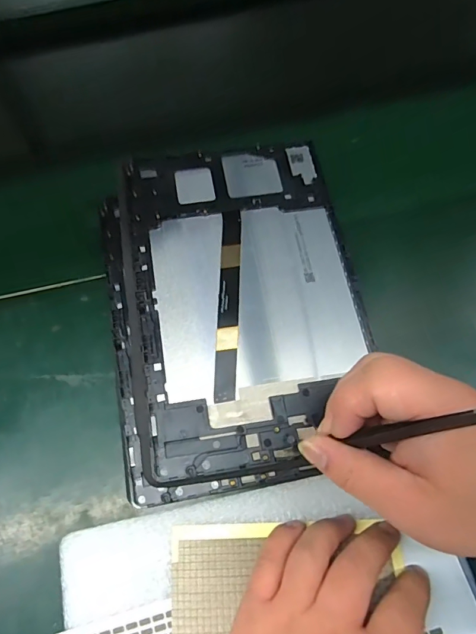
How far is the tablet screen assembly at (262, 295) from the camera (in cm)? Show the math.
Opposite edges: (240, 151), (240, 476)
True size ≈ 22.4 cm
Size in pixels = 476 - 151 = 325 px
Focal length ≈ 420 px
Distance from the camera = focal length · true size / size in pixels = 420 · 22.4 / 325 = 28.9 cm
